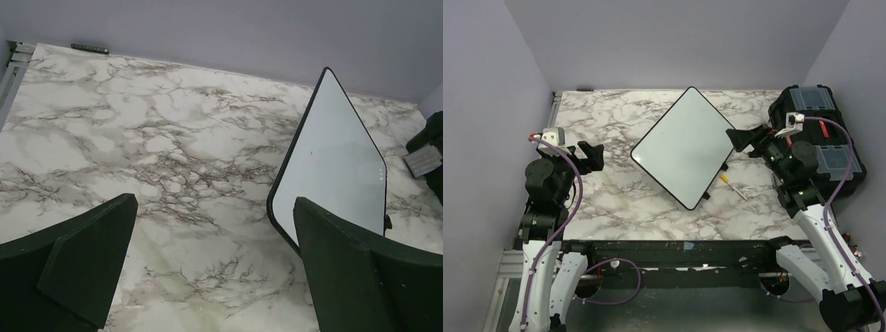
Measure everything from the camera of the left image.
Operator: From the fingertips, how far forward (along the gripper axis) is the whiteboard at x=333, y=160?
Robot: 0.221 m
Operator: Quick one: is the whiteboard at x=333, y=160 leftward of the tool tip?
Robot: no
